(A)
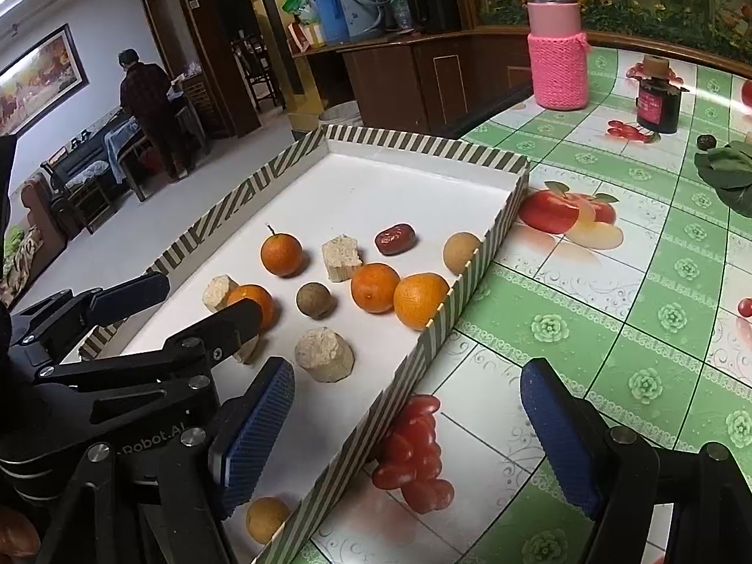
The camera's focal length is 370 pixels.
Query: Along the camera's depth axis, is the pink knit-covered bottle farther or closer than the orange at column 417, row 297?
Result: Farther.
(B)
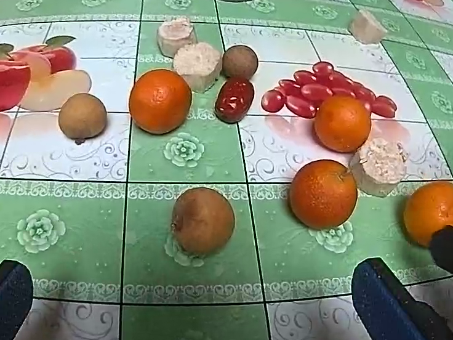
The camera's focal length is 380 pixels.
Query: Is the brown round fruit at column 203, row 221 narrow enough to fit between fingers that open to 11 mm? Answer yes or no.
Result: No.
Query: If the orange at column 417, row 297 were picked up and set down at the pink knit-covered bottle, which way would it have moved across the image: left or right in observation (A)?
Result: Right.
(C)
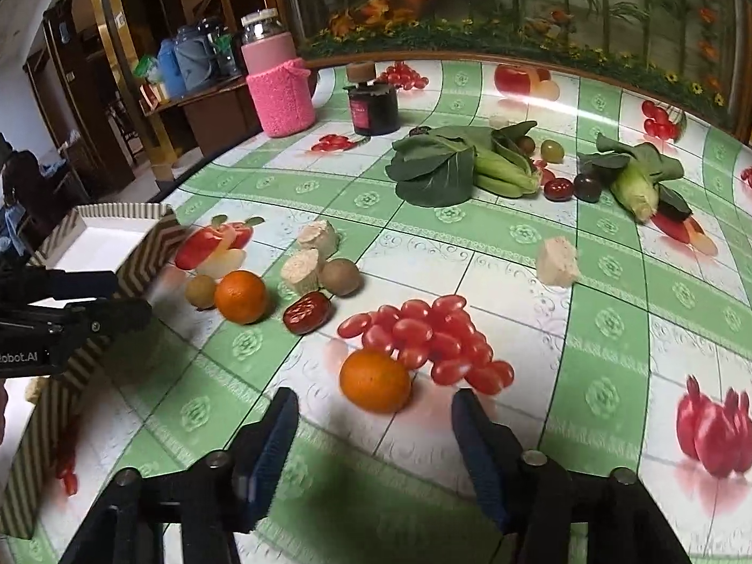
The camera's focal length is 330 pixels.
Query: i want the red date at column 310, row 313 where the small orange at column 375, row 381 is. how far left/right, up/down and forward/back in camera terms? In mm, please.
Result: Right 35 mm, down 27 mm, back 44 mm.
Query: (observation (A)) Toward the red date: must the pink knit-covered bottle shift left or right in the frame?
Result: Left.
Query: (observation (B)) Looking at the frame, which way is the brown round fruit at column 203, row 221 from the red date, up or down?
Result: Down.
